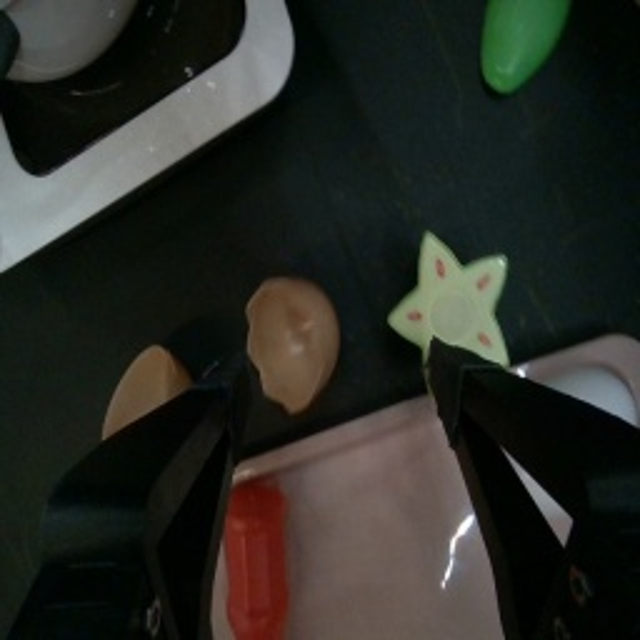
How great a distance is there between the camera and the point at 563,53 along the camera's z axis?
224mm

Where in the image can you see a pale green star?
(458,293)

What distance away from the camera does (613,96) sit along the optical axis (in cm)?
22.0

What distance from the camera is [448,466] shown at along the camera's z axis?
0.706 feet

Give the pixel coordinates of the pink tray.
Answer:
(401, 463)

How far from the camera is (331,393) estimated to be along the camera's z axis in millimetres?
228

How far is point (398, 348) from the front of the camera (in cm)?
22.4

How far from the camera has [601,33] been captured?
0.221 m

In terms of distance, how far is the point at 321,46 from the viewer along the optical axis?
237mm

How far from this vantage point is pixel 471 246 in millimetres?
223
